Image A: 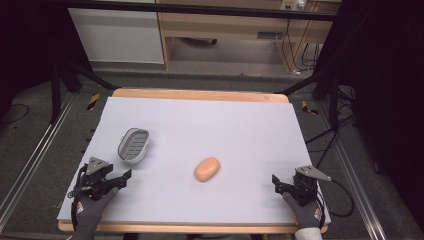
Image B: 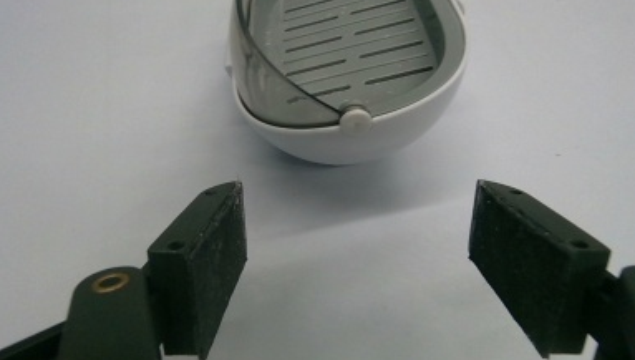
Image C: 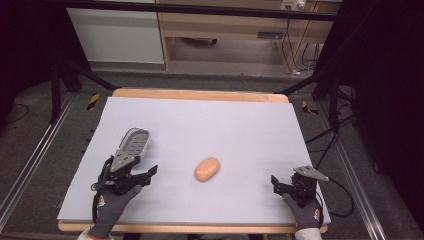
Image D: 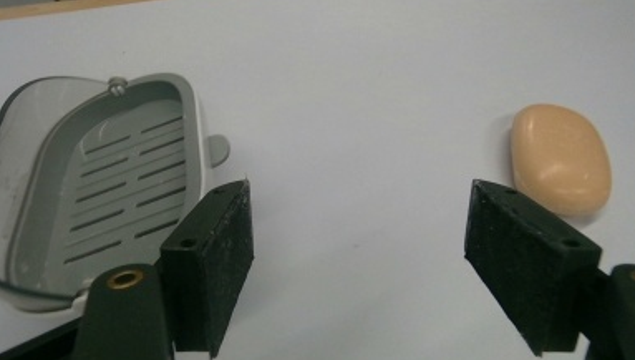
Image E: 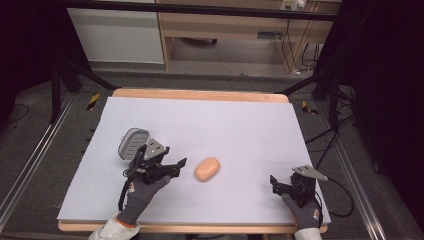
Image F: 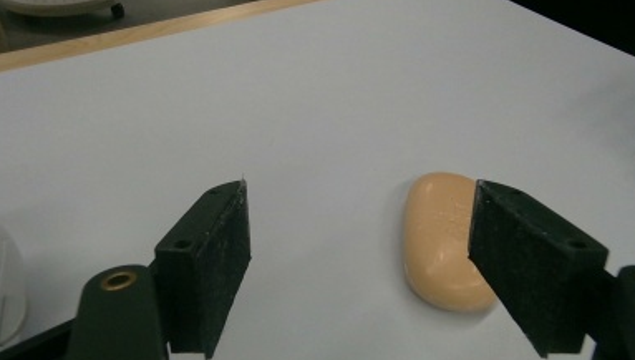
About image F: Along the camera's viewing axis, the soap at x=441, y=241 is 194 millimetres out.
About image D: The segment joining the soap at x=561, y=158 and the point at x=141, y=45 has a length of 327 millimetres.
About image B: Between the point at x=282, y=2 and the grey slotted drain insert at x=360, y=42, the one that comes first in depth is the grey slotted drain insert at x=360, y=42.
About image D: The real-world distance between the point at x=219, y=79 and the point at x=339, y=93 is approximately 94 millimetres.
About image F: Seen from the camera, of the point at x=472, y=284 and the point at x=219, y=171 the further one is the point at x=219, y=171.
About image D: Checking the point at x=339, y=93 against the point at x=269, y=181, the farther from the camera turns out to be the point at x=339, y=93.
